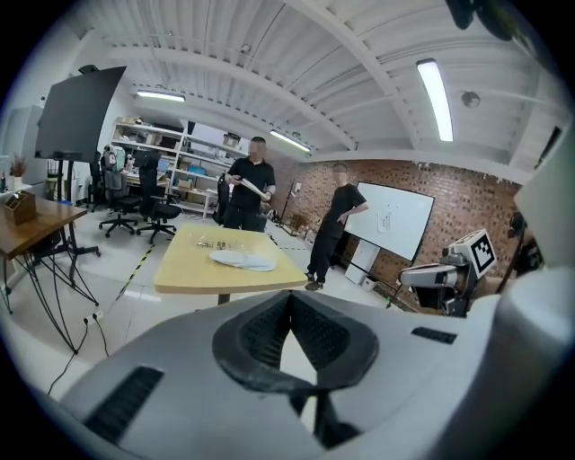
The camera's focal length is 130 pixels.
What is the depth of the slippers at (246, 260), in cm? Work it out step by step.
Physical size ≈ 31.0 cm
Edge pixels: (209, 254), (274, 266)
Size in pixels = √((274 - 209)² + (266 - 254)²) = 66 px
Distance = focal length · physical size / size in pixels = 130 · 31.0 / 66 = 61.1 cm
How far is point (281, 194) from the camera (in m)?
5.498
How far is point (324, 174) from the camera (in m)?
3.792
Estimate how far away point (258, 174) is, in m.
1.409
